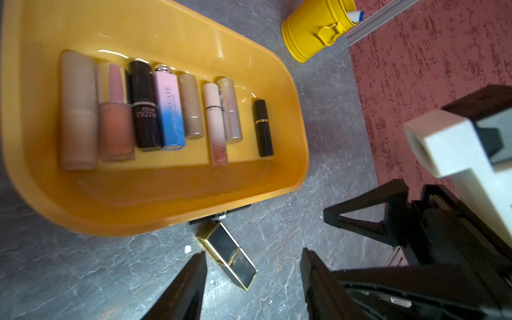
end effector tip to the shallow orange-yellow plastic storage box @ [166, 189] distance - 119 millimetres
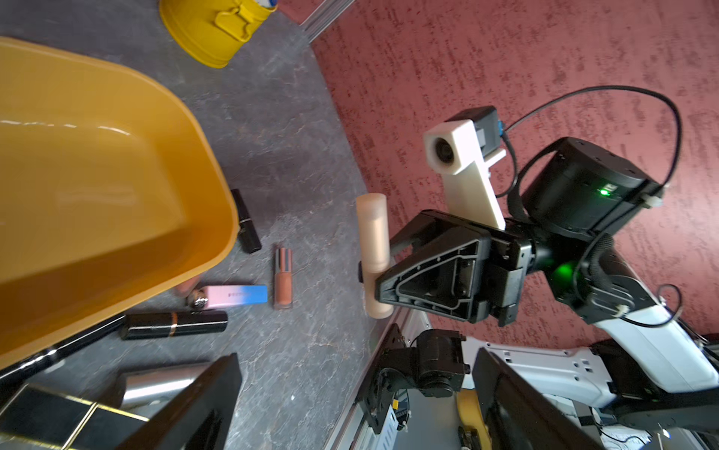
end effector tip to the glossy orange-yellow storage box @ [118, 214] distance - 246 millimetres
